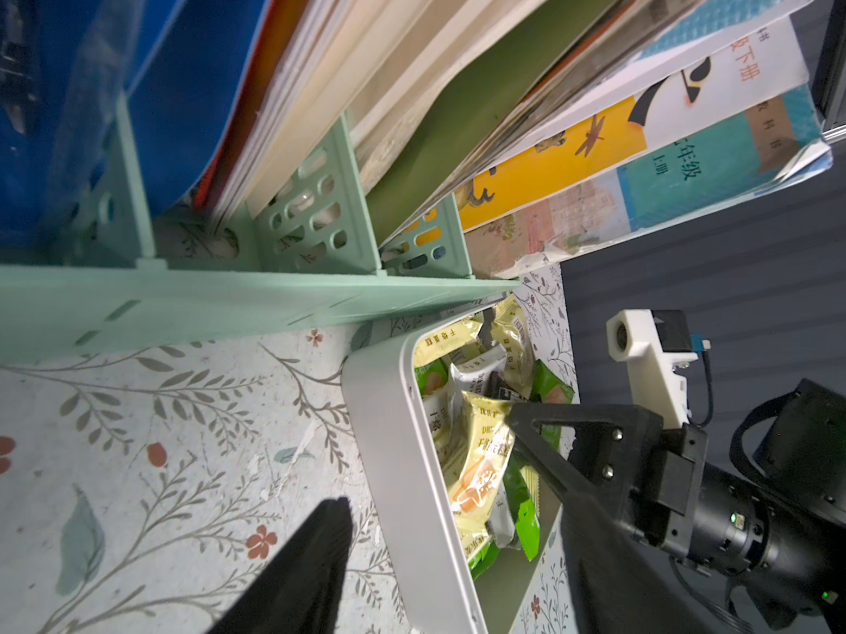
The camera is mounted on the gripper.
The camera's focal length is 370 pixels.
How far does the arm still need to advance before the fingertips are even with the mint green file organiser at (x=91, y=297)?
That'd be 1.5 centimetres.
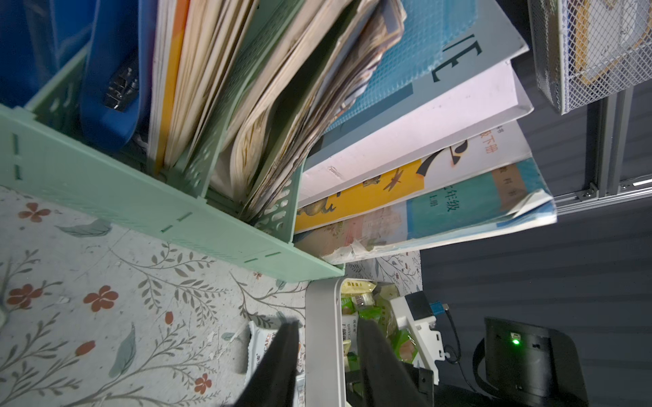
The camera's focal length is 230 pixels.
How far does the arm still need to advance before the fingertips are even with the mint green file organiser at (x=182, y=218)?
That'd be 8.1 centimetres.
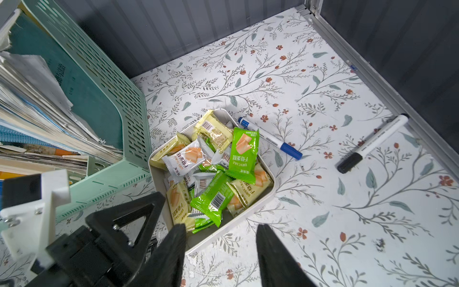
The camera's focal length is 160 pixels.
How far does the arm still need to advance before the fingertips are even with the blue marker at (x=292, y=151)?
That'd be 19.5 centimetres.
